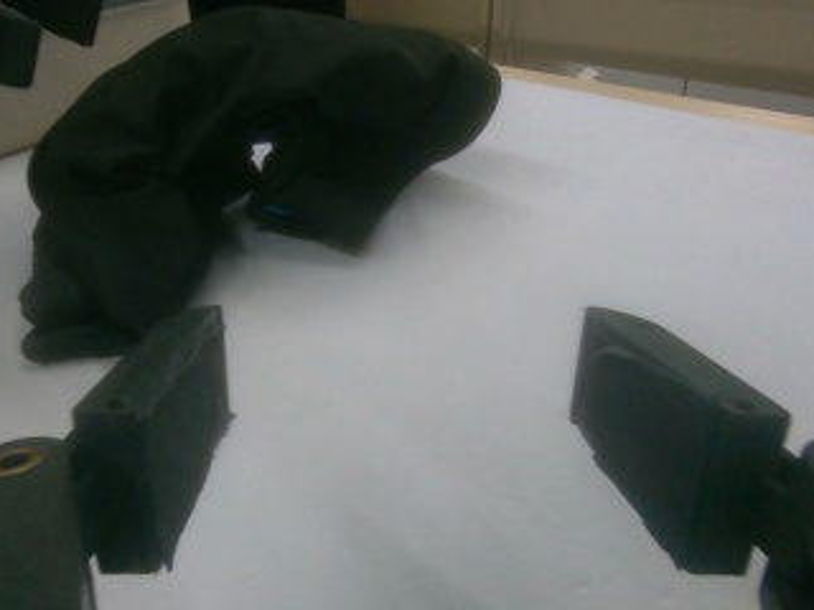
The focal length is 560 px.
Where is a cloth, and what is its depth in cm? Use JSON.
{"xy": [248, 125], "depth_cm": 23.8}
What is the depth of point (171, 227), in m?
0.221
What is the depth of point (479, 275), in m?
0.243
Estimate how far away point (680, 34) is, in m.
1.397
